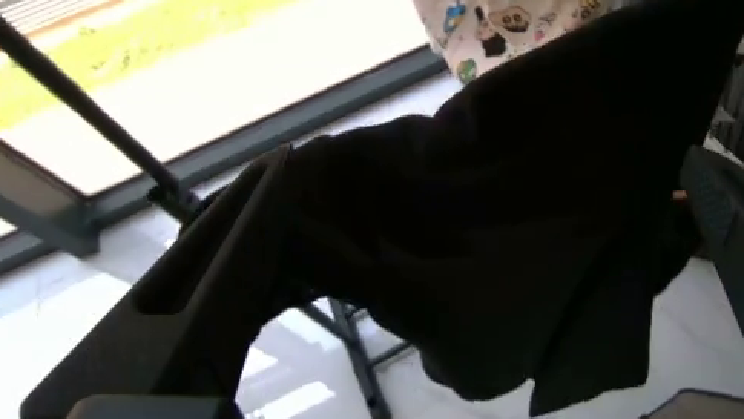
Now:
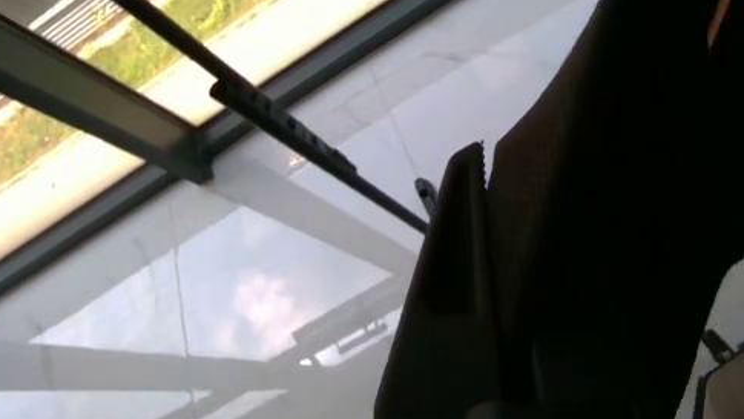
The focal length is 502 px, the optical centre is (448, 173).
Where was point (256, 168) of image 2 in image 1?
[150, 246]
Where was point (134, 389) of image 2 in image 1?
out of view
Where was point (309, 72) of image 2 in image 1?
[222, 155]
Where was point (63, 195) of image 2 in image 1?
out of view
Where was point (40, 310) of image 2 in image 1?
out of view
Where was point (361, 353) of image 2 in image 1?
out of view
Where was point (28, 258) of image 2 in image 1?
out of view
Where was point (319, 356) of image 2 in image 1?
out of view
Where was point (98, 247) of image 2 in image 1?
out of view
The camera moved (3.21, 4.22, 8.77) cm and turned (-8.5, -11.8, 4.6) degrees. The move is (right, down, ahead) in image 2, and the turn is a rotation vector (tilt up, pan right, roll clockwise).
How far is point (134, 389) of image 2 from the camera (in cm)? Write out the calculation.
Match in image 1: out of view, so can't triangulate
Estimated depth ≈ 103.7 cm
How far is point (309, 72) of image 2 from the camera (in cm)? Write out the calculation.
Match in image 1: (222, 155)
Lens distortion: small
Without the rotation = (222, 155) rotated by (8.5, 11.8, -4.6) degrees = (332, 96)
Disparity in y = 96 - 72 = 24 px
Pixels from centre = 96 - 173 = -77 px
Depth = (focal length × move down - pixels from centre × move ahead) / disparity = (502 × 4.22 - (-77) × 8.77) / 24 = (2118.44 - (-675.29)) / 24 = 2793.73 / 24 = 116.4 cm
